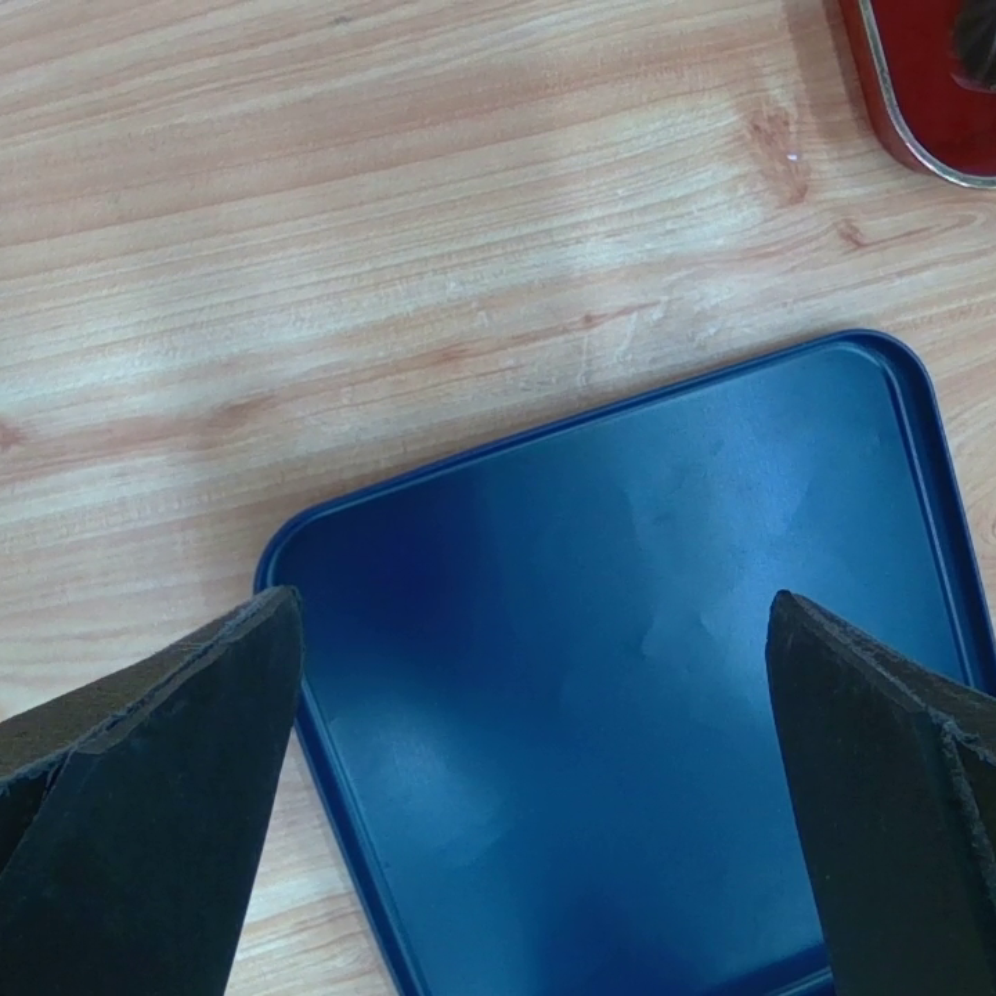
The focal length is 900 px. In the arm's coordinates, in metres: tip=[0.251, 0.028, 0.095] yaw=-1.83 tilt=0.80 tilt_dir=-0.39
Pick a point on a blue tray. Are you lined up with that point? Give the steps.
Blue tray: pixel (681, 789)
Going straight down, the gripper lands at: (488, 551)
Error right in the image ≈ 0.057 m
Error up in the image ≈ -0.069 m
Image right, in the arm's axes = (cos(yaw), sin(yaw)) = (cos(-1.83), sin(-1.83)) = (-0.256, -0.967)
Image up, in the arm's axes = (-sin(yaw), cos(yaw)) = (0.967, -0.256)
Move = error right × image right + error up × image up = 0.057 × (-0.256, -0.967) + (-0.069) × (0.967, -0.256) = (-0.081, -0.037) m
New position = tip + move = (0.251, 0.028) + (-0.081, -0.037) = (0.170, -0.009) m
Length of the move = √((-0.081)² + (-0.037)²) = 0.089 m
Lined up (within 0.02 m)? 0.089 ≥ 0.02, so no
